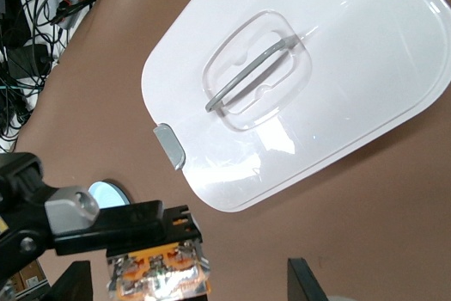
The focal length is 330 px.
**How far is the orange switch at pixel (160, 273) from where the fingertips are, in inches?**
approximately 1.3 inches

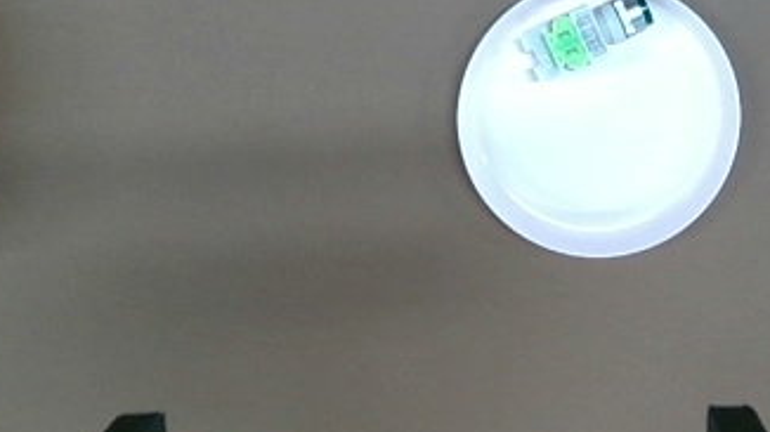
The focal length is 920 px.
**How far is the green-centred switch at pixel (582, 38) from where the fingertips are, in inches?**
approximately 16.9 inches

